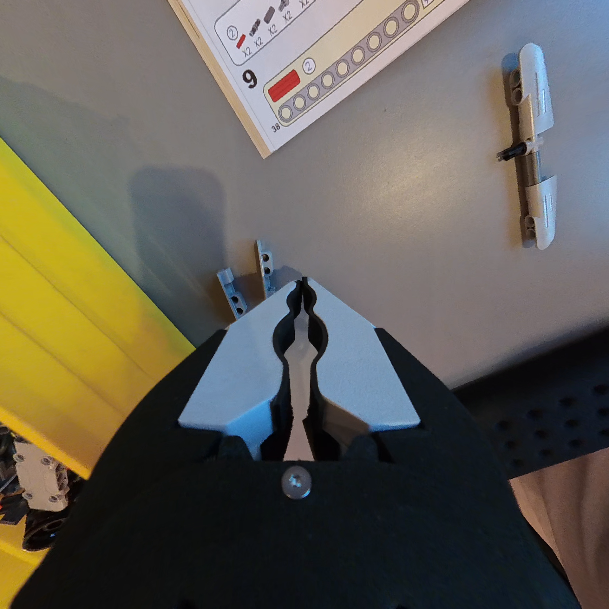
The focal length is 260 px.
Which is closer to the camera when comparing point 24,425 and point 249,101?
point 24,425

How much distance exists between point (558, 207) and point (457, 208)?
59 millimetres

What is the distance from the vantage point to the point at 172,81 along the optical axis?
0.125 m

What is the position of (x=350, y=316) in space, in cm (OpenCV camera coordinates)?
(1.9, 0.5, 10.3)

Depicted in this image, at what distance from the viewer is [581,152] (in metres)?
0.139

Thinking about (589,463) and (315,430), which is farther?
(589,463)

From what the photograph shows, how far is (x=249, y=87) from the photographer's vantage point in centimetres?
12.5

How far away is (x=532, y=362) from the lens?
0.188m

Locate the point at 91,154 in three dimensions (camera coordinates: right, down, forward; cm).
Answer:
(-11.4, -8.0, 13.7)

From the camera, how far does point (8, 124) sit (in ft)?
0.429

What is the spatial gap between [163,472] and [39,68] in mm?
190

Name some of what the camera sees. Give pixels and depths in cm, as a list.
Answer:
- grey table [395, 263]: 16.2 cm
- open instruction booklet [313, 66]: 12.2 cm
- black pin [515, 151]: 13.3 cm
- yellow bin [49, 296]: 10.7 cm

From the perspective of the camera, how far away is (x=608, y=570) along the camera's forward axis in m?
0.219

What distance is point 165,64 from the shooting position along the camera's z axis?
0.403 ft

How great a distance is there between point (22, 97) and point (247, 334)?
0.168 metres

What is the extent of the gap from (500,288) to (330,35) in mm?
171

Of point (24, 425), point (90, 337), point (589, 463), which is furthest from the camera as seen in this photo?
point (589, 463)

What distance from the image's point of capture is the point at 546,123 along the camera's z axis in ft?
0.419
